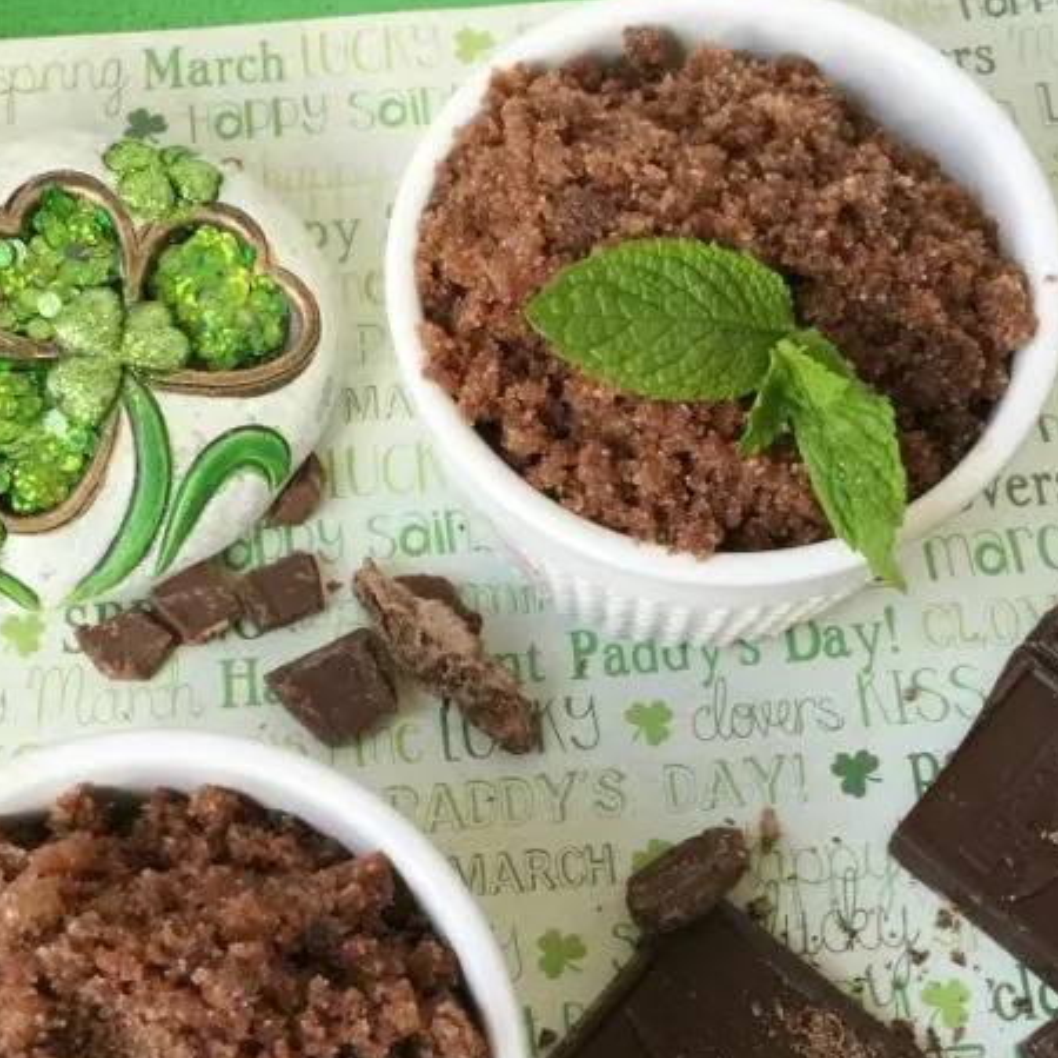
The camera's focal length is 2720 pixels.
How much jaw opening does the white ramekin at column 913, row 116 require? roughly 8.8 cm
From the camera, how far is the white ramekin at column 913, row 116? roughly 36.3 cm
